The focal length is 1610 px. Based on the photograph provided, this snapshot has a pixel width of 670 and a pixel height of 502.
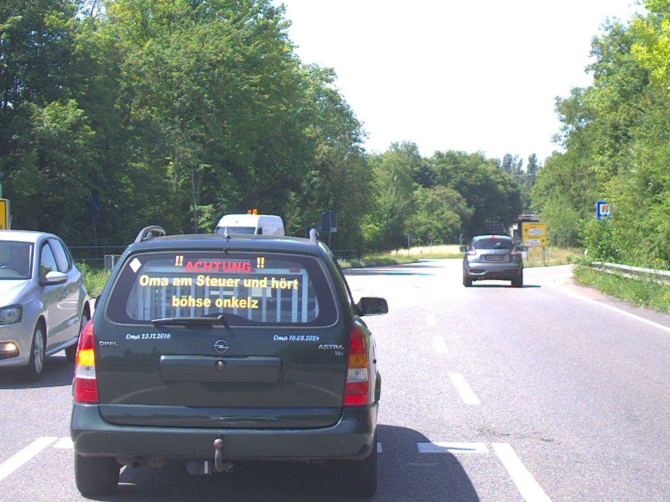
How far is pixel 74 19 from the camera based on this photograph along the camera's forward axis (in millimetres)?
64479

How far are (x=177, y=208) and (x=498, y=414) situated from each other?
61.2m

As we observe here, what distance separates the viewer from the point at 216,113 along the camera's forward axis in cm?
7650

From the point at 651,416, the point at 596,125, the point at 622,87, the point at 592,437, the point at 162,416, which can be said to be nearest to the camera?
the point at 162,416

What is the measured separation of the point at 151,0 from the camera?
252 ft

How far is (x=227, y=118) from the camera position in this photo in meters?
74.6

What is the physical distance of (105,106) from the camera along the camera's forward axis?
215 ft

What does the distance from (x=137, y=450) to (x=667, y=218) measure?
34355mm

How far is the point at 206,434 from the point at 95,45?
5709 cm

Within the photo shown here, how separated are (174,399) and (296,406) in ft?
2.00

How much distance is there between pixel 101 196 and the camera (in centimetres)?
6517

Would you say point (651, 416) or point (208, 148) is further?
point (208, 148)

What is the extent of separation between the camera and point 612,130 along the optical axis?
69.6 meters

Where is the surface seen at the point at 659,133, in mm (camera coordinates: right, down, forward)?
(10606, -3837, 52636)

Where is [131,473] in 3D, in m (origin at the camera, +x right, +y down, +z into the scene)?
(-1.05, 1.14, 8.30)

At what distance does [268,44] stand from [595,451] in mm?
66592

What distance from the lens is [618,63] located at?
64.9 metres

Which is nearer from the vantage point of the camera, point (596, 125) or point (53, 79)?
point (53, 79)

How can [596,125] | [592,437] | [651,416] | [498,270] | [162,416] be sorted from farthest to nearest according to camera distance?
[596,125], [498,270], [651,416], [592,437], [162,416]

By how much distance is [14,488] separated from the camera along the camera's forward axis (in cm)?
909

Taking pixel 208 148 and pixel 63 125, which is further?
pixel 208 148

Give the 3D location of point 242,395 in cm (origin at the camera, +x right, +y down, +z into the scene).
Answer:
(-47, 73, 813)

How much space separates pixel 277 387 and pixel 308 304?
75cm
